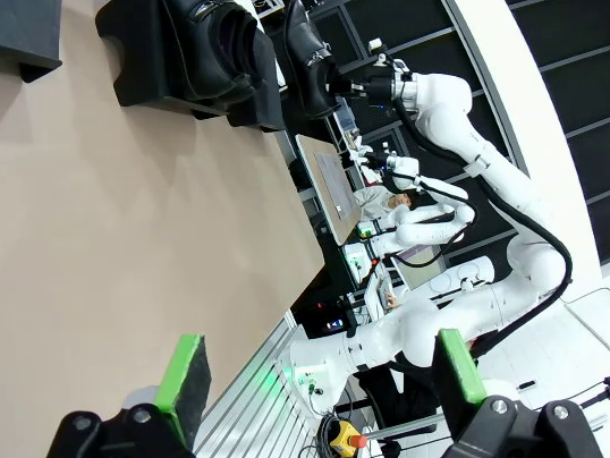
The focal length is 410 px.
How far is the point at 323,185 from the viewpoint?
2.21 m

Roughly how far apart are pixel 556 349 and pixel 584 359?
39.4cm

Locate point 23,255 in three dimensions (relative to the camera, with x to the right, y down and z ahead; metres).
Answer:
(-0.234, 0.022, 0.284)

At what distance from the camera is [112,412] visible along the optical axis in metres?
0.31

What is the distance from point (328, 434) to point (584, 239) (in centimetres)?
419.1

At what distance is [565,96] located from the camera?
3.79 meters

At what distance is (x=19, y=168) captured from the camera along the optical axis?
306 millimetres

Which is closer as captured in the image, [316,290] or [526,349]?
[316,290]

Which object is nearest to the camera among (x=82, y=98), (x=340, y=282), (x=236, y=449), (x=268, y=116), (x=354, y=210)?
(x=82, y=98)

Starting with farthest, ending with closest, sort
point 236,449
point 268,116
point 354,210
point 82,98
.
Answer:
point 354,210, point 268,116, point 236,449, point 82,98

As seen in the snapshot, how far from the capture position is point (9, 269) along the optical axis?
0.874 ft

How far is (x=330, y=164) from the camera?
2638 millimetres

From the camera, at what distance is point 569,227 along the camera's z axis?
3890mm

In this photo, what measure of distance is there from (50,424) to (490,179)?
0.81 meters

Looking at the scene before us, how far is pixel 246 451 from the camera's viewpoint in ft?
2.28

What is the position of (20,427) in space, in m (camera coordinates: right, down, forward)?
(-0.205, 0.141, 0.219)

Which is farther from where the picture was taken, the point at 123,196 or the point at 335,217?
the point at 335,217

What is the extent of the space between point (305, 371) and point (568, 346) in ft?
11.28

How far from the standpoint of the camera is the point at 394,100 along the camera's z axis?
851 millimetres

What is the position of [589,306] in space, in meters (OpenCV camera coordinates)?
(3.027, 0.840, 3.603)

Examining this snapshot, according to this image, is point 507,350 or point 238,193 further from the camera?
point 507,350

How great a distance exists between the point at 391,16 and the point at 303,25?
174.00 inches

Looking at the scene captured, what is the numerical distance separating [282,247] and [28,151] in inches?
24.46
